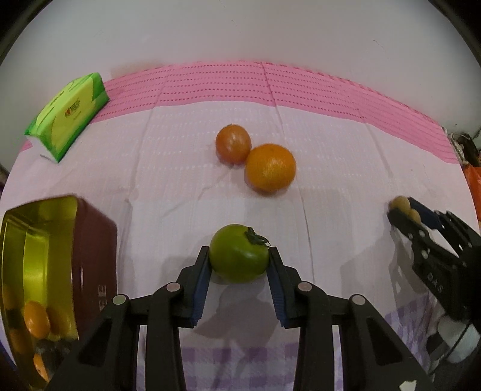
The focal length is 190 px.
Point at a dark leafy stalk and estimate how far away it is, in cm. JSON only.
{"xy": [256, 237], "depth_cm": 10.0}
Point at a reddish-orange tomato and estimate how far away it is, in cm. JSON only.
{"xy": [233, 143], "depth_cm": 14.2}
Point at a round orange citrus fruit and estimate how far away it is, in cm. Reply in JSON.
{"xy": [270, 171], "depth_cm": 12.9}
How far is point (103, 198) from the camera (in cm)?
14.1
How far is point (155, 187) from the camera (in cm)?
14.7
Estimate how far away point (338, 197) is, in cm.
15.4
